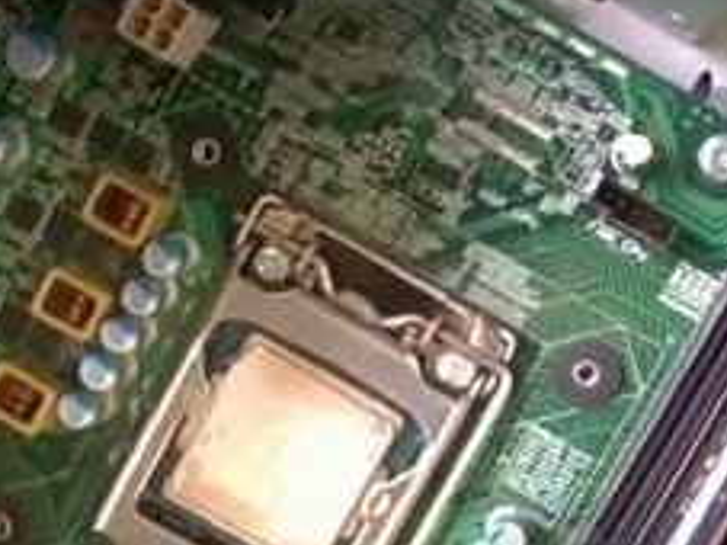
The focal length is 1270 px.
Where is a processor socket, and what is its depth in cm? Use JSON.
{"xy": [334, 399], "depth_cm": 21.3}
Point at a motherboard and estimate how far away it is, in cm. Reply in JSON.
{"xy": [219, 331], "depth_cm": 21.4}
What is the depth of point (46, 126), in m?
0.21
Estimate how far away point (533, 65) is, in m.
0.21
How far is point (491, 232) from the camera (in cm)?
21.6
